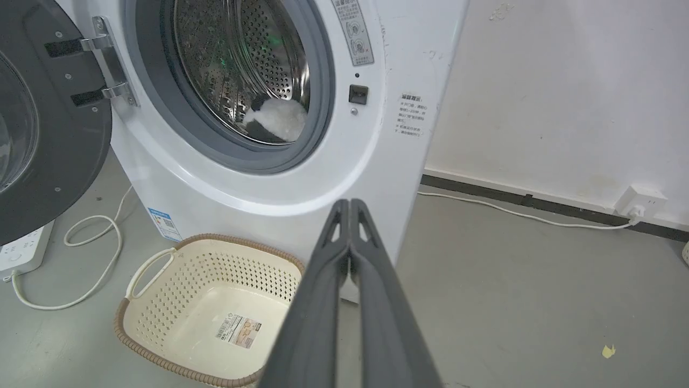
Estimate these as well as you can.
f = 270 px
How far would I have to move to get from pixel column 572, row 26 to pixel column 479, row 208 in a straight line in cm? Just the number.
53.6

the depth at pixel column 572, row 26 in cm? Just the number.
59.1

Using depth, how far is pixel column 483, row 241 from pixel column 82, row 219 in cm? Just the number.
122.6

